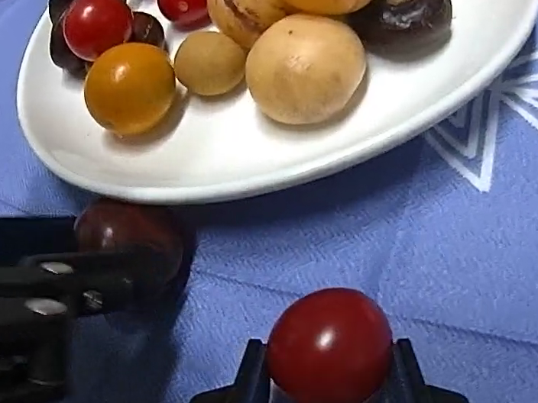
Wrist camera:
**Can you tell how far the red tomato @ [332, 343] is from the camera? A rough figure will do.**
108 millimeters

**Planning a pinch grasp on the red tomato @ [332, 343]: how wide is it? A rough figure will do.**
31 millimeters

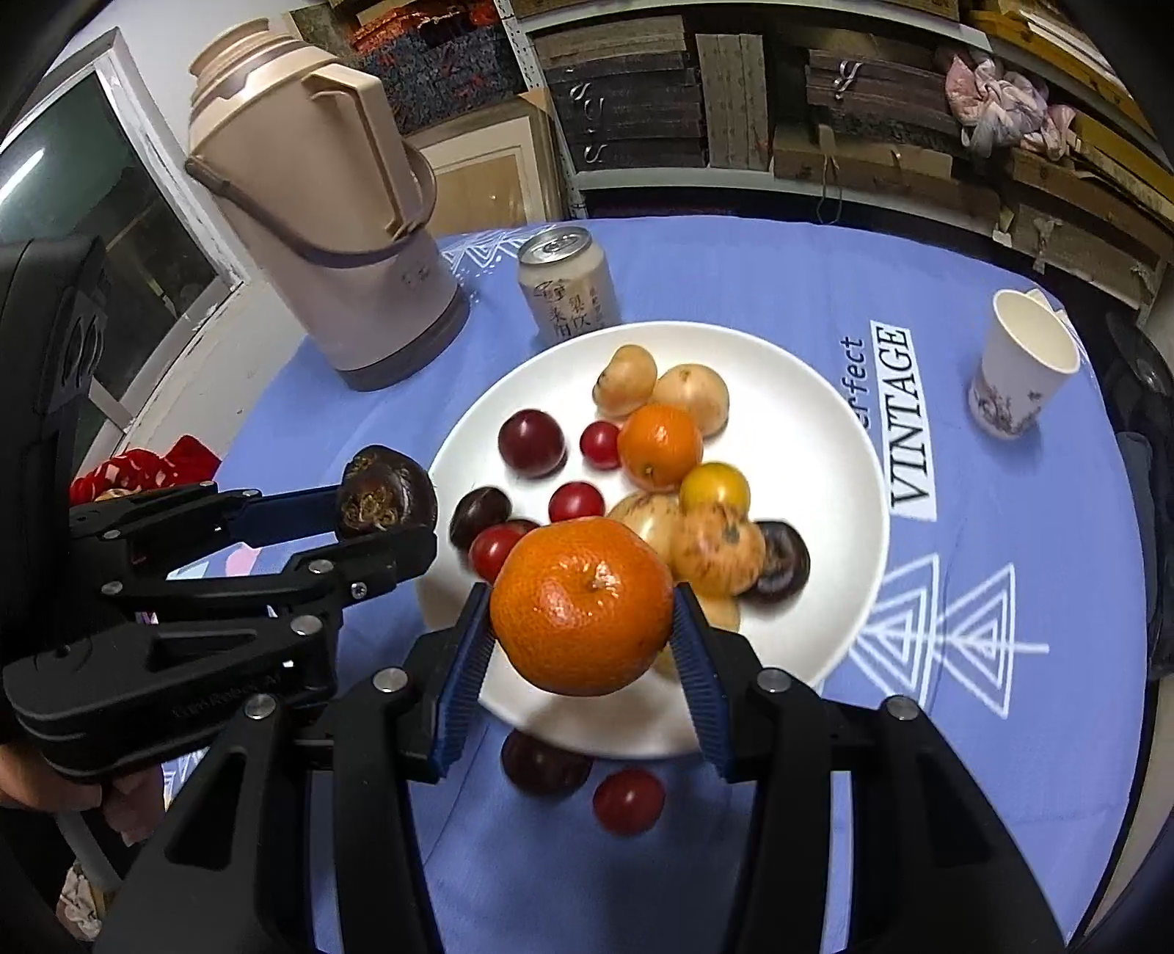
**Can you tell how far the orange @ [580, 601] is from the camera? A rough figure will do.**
101 millimeters

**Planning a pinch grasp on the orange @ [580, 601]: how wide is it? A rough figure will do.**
46 millimeters

